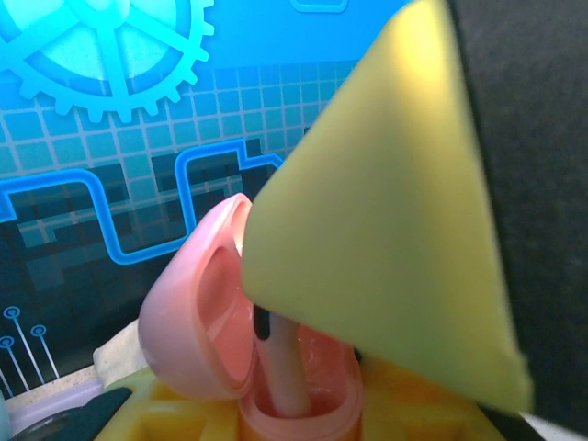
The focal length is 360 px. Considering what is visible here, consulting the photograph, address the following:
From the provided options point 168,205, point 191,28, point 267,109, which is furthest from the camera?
point 267,109

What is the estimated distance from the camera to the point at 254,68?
551mm

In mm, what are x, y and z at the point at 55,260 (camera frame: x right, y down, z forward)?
(-321, 55, 478)

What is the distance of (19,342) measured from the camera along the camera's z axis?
48.2 cm

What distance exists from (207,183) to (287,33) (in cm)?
26.9

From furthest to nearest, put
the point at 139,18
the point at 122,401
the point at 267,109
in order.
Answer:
the point at 267,109 → the point at 139,18 → the point at 122,401

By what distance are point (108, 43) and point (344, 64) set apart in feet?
1.254

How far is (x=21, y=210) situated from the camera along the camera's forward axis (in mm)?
442

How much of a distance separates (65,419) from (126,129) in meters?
0.368

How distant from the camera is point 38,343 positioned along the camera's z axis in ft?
1.624

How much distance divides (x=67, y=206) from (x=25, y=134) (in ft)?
0.321

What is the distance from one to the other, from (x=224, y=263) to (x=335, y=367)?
1.13 inches

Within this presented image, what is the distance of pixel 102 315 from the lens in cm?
53.2

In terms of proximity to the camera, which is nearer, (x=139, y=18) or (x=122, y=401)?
(x=122, y=401)

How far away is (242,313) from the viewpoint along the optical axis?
69 millimetres

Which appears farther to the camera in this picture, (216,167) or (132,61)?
(216,167)

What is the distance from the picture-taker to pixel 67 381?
1.673 ft

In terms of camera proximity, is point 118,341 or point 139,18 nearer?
point 139,18

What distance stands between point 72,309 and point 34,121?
25.9cm

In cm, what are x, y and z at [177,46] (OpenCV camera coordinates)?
(-15.9, -23.7, 48.5)

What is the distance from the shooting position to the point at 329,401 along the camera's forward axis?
0.062 meters

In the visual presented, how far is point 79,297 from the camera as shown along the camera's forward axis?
507 millimetres

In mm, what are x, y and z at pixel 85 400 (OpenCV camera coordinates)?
(-278, 241, 473)
